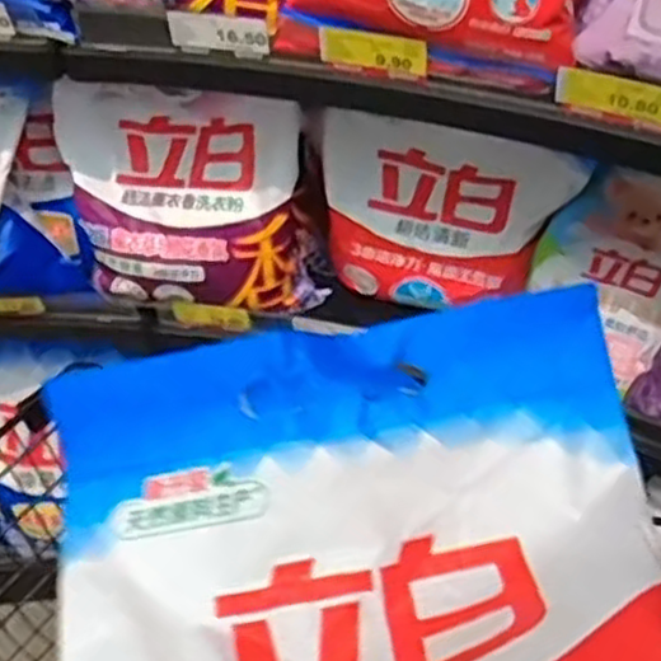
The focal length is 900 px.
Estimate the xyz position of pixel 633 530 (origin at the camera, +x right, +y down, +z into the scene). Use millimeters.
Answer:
(142, 93, 418)

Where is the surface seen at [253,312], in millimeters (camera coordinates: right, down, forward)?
(-88, -23, 1060)

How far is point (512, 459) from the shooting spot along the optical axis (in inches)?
18.18

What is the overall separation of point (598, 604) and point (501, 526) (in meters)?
0.075

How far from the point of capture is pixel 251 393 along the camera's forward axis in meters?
0.462

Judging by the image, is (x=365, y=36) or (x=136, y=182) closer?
(x=365, y=36)

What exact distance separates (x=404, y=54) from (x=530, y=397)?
0.379 m

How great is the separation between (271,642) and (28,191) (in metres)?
0.815

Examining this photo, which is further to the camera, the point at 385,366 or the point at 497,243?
the point at 497,243

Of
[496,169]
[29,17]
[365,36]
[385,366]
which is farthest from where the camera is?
[496,169]

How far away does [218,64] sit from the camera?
2.649ft

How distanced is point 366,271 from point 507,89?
14.93 inches

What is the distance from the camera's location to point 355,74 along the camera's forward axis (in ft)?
2.508

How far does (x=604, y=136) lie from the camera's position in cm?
68.7

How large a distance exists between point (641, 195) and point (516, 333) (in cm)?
53.6

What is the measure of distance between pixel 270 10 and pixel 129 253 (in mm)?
361

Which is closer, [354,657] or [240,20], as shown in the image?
[354,657]

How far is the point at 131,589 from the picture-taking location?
0.452 meters

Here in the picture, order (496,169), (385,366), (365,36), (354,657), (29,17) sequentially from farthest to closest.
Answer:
1. (496,169)
2. (29,17)
3. (365,36)
4. (385,366)
5. (354,657)

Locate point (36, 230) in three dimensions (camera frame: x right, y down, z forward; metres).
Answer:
(-0.342, -0.118, 1.073)

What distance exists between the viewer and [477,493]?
1.497 feet

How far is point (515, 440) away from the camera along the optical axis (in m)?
0.464

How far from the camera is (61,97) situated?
39.02 inches
